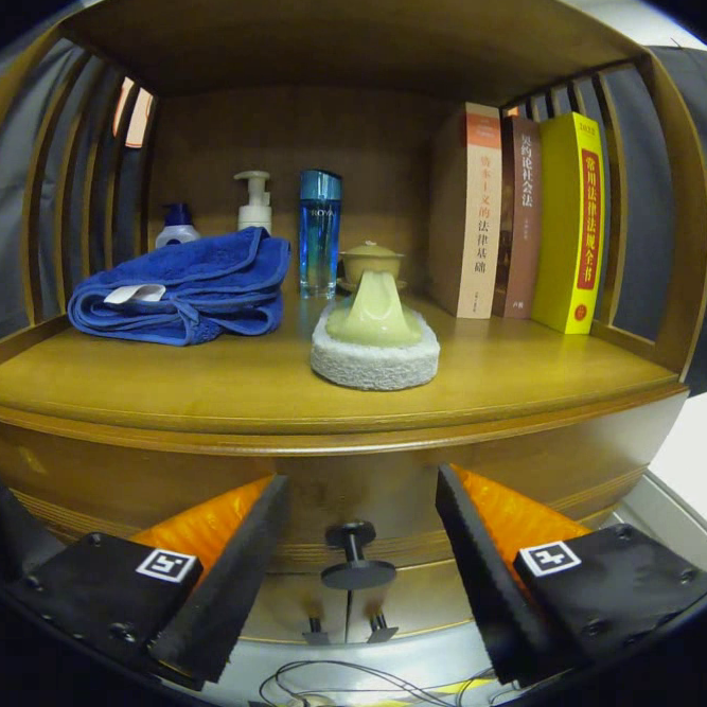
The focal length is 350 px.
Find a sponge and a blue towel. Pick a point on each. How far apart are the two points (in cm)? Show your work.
Sponge: pixel (389, 369), depth ~ 18.0 cm
Blue towel: pixel (219, 274), depth ~ 25.2 cm
Difference across the image ~ 14.5 cm
Depth difference = 25.2 - 18.0 = 7.2 cm
Straight-line distance = sqrt(difference across the image**2 + depth difference**2) = sqrt(14.5**2 + 7.2**2) = 16.2 cm
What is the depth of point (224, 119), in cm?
38.2
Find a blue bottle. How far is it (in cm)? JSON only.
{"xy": [318, 228], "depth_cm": 41.3}
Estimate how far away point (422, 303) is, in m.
0.417
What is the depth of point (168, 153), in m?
0.386
